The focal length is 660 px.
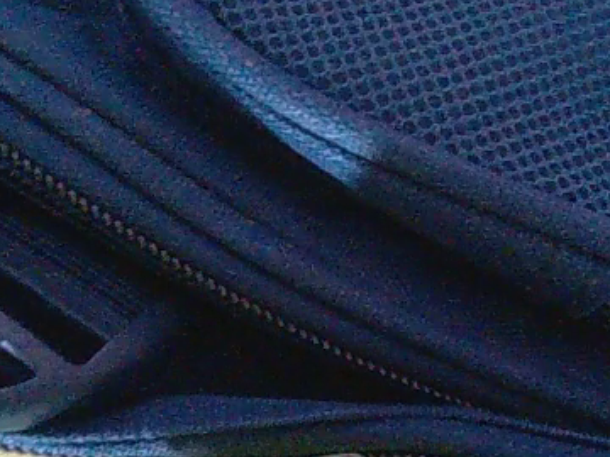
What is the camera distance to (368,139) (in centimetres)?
8.3

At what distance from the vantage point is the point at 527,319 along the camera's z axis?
8.6 cm

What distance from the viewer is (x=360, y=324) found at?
84 millimetres

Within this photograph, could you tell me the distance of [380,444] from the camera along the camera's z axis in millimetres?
75

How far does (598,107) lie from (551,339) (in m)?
0.035

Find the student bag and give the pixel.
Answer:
(488, 44)

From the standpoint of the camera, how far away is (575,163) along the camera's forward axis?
0.091 meters

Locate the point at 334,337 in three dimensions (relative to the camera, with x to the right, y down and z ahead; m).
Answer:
(0.004, 0.014, 0.084)

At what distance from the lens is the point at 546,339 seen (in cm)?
8.6

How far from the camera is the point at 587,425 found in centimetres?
8.2

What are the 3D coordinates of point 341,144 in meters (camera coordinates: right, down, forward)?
(0.005, -0.011, 0.084)

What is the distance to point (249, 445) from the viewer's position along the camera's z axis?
0.260 ft
